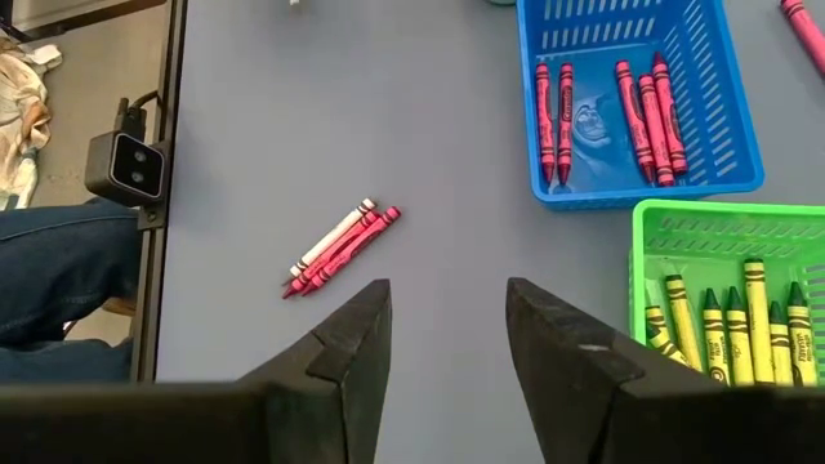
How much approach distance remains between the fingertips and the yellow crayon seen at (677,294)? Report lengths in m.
about 0.12 m
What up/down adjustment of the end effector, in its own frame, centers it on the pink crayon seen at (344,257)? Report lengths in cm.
down: 7 cm
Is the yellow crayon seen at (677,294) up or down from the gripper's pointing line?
down
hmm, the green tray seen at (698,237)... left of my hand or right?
right
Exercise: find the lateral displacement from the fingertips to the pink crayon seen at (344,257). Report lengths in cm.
left: 6 cm
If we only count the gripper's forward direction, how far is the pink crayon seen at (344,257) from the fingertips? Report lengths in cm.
about 17 cm
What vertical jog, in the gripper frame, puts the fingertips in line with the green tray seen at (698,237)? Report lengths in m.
down: 0.03 m
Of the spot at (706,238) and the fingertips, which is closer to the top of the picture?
the spot at (706,238)
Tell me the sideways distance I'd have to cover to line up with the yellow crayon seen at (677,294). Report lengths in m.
right: 0.15 m
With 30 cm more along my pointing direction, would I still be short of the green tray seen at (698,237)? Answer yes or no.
no
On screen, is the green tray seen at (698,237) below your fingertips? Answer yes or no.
no
